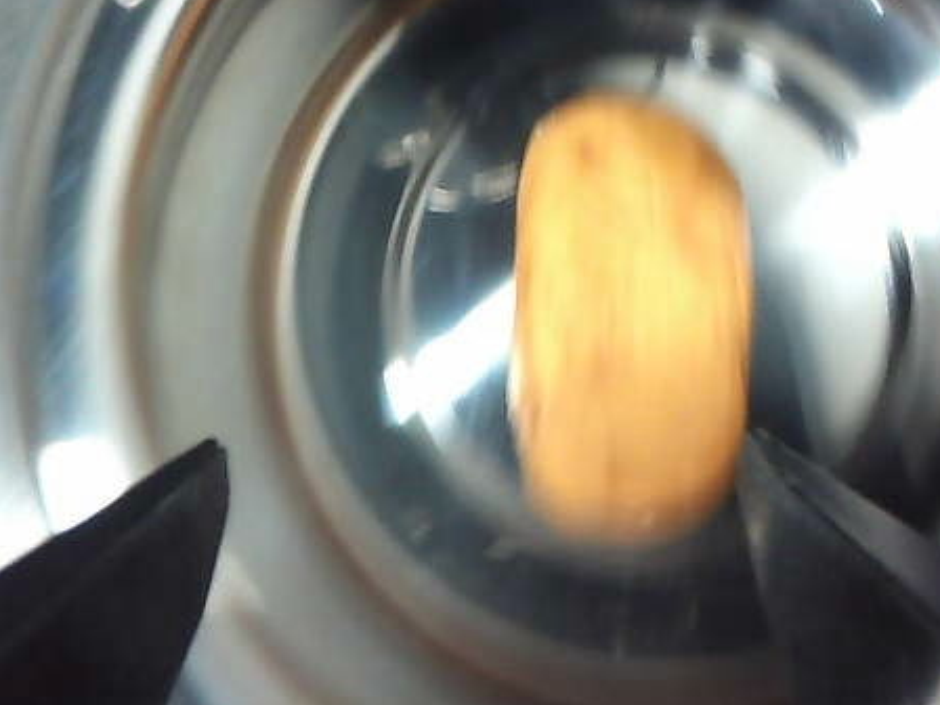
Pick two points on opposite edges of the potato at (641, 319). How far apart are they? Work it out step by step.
Physical size ≈ 4.7 cm
Edges: (515, 314), (752, 325)
Apparent size = sqrt((752 - 515)^2 + (325 - 314)^2) = 237 px
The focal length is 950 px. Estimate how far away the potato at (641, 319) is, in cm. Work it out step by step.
Distance from the camera = focal length * physical size / apparent size = 950 * 4.7 / 237 = 18.8 cm
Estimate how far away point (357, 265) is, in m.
0.229
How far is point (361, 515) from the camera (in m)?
0.214
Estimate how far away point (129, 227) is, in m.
0.178
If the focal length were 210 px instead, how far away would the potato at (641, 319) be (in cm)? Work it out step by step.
Distance from the camera = focal length * physical size / apparent size = 210 * 4.7 / 237 = 4.2 cm
